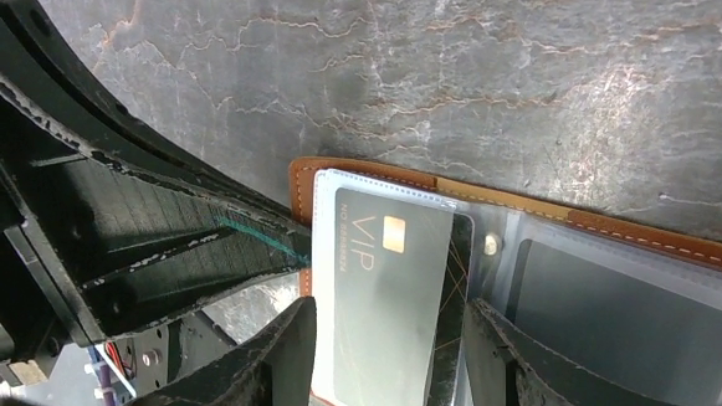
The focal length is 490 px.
Suppose the image were accidentally flipped top-to-bottom. On which side of centre would the card holder at <597, 224> then be, left or right? -> right
Which way would you flick the grey VIP credit card at <385, 294>, right or left from the camera's view, to shrink its gap to the dark card at <621, 313>? -> right
Looking from the camera, should the label 'the dark card at <621, 313> is on the left of the grey VIP credit card at <385, 294>' be rejected? -> yes
Panning which way, right or left, would be a mistake if you want the card holder at <597, 224> centred in the shot? -> left
